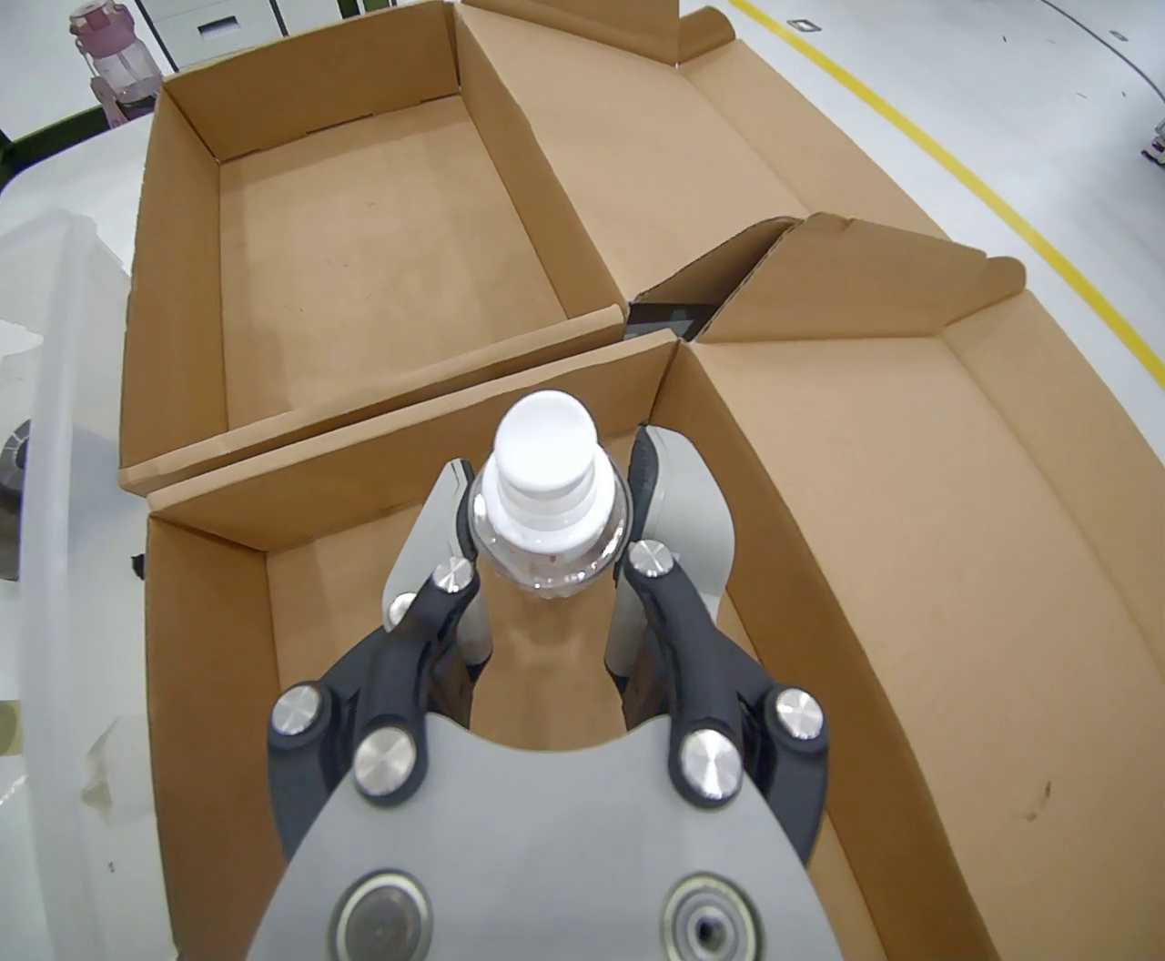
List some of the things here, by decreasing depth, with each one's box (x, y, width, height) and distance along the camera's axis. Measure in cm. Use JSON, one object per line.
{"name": "white drawer cabinet", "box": [143, 0, 140, 70], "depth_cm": 113.0}
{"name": "brown cardboard box", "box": [119, 0, 819, 493], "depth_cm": 29.2}
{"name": "brown cardboard box", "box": [147, 215, 1018, 746], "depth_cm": 16.7}

